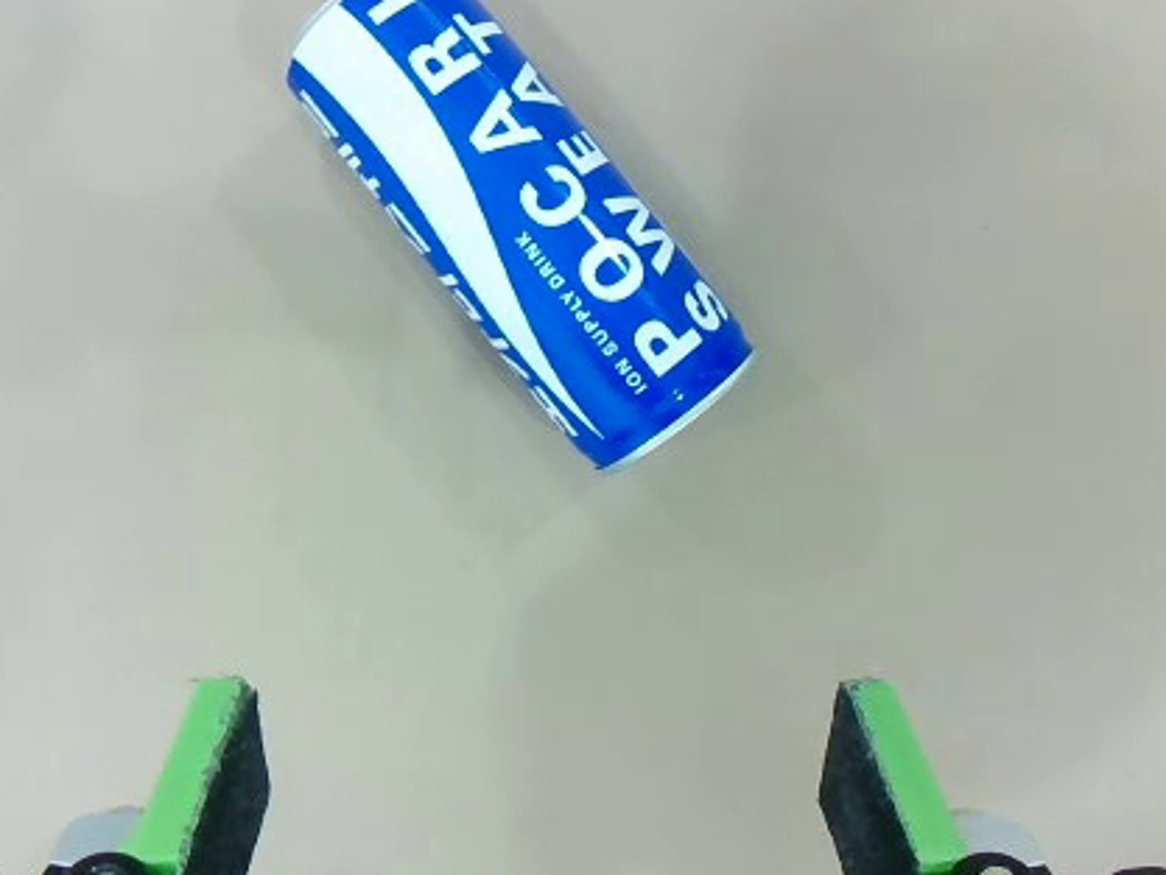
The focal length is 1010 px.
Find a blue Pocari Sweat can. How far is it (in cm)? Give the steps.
Pixel: (432, 104)
Endpoints: (437, 269), (597, 142)
Span in the image = √((597 − 437)² + (269 − 142)²) = 204 px
Physical span ≈ 4.9 cm
Depth = focal length × physical span / span in the image = 1010 × 4.9 / 204 = 24.3 cm
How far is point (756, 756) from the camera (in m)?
0.290
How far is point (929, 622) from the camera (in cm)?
28.9
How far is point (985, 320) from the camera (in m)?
0.283
